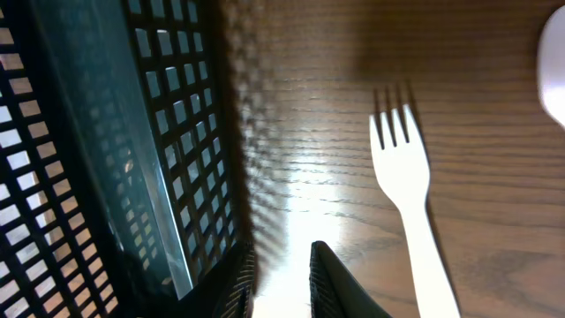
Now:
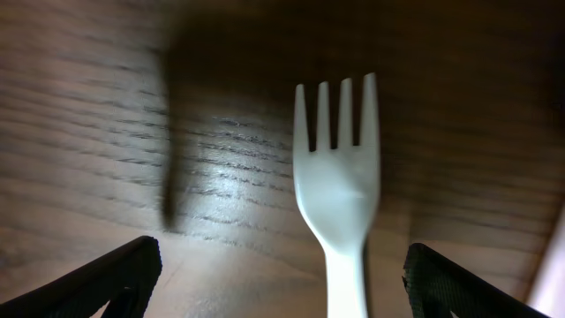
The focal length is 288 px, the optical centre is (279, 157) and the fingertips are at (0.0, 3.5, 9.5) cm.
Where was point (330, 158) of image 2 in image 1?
[395, 152]
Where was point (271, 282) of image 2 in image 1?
[370, 242]
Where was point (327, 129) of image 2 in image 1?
[390, 136]
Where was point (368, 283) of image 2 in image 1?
[438, 238]
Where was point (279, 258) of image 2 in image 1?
[373, 224]
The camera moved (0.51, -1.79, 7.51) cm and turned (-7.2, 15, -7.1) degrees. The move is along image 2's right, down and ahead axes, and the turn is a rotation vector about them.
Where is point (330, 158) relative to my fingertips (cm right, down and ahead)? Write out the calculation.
Match in image 1: (395, 152)
Lens distortion: small
With the camera's turn undone = (395, 152) rotated by (7.2, -15, 7.1) degrees = (317, 126)
Shift in y = 126 - 158 = -32 px
Pixels from centre = 126 - 157 = -31 px
Depth = (focal length * move down - pixels from centre * move ahead) / shift = (288 * (-1.79) - (-31) * 7.51) / (-32) = (-515.52 - (-232.81)) / (-32) = -282.71 / (-32) = 8.8 cm
Right of the camera = (x - centre x) * depth / focal length = (330 - 279) * 8.8 / 288 = 1.6 cm
Down from the camera = (y - centre y) * depth / focal length = (158 - 157) * 8.8 / 288 = 0.0 cm
From the fingertips = (right, down, depth) - fingertips = (1.6, 0.0, 8.8) - (0.0, 3.5, 9.5) = (1.6, -3.5, -0.7) cm
If I closed now, would that point be between the fingertips? no
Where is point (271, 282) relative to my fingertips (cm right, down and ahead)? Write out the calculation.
Match in image 1: (370, 242)
Lens distortion: small
With the camera's turn undone = (370, 242) rotated by (7.2, -15, 7.1) degrees = (282, 206)
Shift in y = 206 - 282 = -76 px
Pixels from centre = 206 - 157 = 49 px
Depth = (focal length * move down - pixels from centre * move ahead) / shift = (288 * (-1.79) - 49 * 7.51) / (-76) = (-515.52 - 367.99) / (-76) = -883.51 / (-76) = 11.6 cm
Right of the camera = (x - centre x) * depth / focal length = (271 - 279) * 11.6 / 288 = -0.3 cm
Down from the camera = (y - centre y) * depth / focal length = (282 - 157) * 11.6 / 288 = 5.0 cm
From the fingertips = (right, down, depth) - fingertips = (-0.3, 5.0, 11.6) - (0.0, 3.5, 9.5) = (-0.3, 1.5, 2.1) cm
If I closed now, would that point be between the fingertips? no
